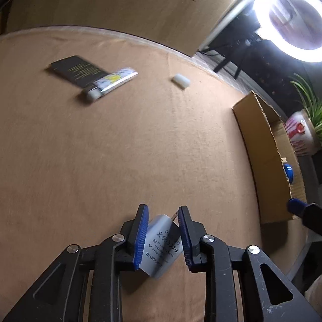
The tan desk located at [113, 161] and the white cap located at [181, 80] are 7.3 in apart.
As for the tan desk located at [113, 161] and the white power adapter located at [163, 248], the farther away is the tan desk.
The direct distance between the white power adapter located at [163, 248] and the black booklet located at [77, 69] works out to 8.9 in.
Of pixel [105, 169] and the black booklet located at [77, 69], nearest the camera position is pixel [105, 169].
By my estimate, the patterned tube located at [111, 82] is 6.3 in from the camera.
